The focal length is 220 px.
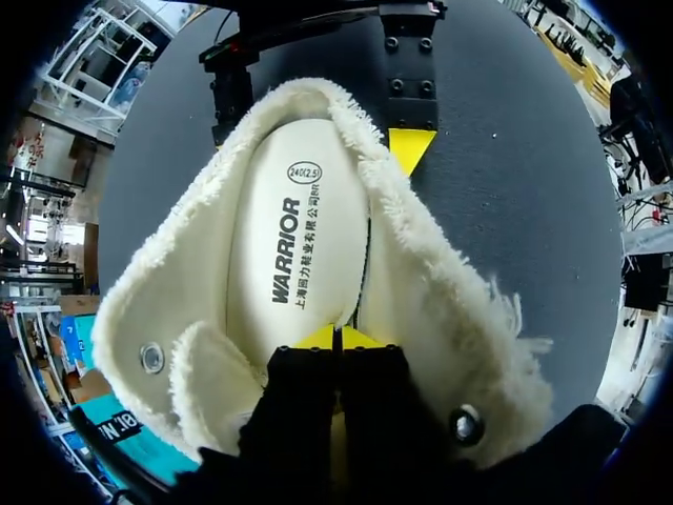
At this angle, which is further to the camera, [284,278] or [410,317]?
[284,278]

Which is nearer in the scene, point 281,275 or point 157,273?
point 157,273

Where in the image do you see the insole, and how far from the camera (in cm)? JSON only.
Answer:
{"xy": [300, 231], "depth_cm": 10.2}

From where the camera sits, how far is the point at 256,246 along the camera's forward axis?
103 mm

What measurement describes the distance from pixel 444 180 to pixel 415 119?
0.05m

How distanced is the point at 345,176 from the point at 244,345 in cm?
9.7

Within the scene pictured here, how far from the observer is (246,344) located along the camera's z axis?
0.10 metres

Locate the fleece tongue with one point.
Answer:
[210,383]

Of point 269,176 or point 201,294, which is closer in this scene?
point 201,294

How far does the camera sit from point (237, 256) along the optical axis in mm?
102

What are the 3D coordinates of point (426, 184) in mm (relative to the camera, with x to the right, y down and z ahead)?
(48, -34, 112)

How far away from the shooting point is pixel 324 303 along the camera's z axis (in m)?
0.10

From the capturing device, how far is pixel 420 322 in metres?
0.06

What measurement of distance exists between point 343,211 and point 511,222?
98mm

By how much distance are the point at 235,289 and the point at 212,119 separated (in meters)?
0.15

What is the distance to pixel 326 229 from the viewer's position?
3.99 inches

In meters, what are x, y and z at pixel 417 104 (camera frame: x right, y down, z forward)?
(0.032, -0.057, 0.071)

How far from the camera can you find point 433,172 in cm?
11.1

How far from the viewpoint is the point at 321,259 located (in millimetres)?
102

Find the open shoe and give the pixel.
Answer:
[442, 316]
